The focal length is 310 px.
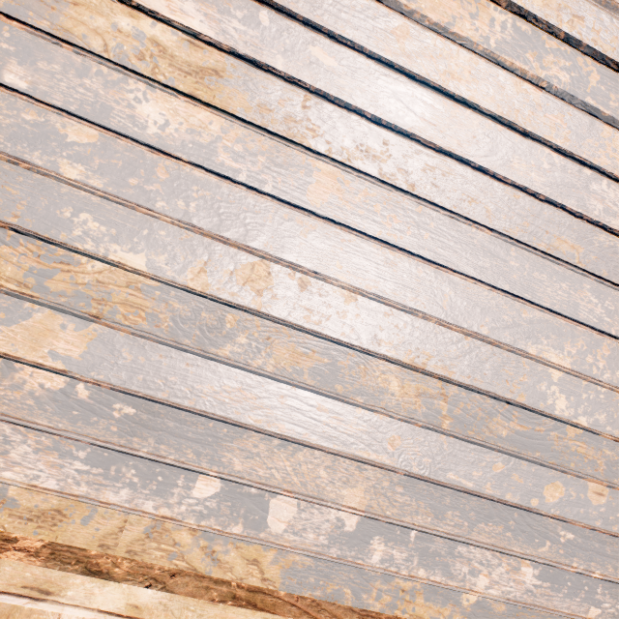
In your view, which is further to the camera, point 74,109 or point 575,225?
point 575,225

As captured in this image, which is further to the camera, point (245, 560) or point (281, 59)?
point (245, 560)

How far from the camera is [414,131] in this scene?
47.6 inches

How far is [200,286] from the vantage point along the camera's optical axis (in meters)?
1.13

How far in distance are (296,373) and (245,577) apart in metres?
0.84

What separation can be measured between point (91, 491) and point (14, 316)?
679 mm

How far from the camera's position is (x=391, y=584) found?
52.1 inches

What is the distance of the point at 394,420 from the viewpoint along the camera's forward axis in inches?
50.6

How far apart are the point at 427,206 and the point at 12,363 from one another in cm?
164

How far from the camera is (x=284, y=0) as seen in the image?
1119 mm

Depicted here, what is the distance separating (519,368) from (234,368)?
121 cm

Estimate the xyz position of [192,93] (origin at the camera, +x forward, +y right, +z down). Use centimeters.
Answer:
(109, -41, -76)

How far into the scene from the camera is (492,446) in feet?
4.37

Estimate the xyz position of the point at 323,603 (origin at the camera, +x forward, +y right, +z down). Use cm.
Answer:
(126, 6, 120)

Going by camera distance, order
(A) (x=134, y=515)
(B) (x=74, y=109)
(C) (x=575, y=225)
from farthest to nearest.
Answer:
(C) (x=575, y=225)
(A) (x=134, y=515)
(B) (x=74, y=109)

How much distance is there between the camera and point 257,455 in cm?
121

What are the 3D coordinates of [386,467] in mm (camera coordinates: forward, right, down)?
(1271, 316, 650)

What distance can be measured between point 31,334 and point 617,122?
2.47 meters

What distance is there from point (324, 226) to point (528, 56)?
3.60ft

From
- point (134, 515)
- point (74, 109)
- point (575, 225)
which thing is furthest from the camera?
point (575, 225)

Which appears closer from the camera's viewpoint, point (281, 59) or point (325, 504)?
point (281, 59)

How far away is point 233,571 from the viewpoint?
4.00ft

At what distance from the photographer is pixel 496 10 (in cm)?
124
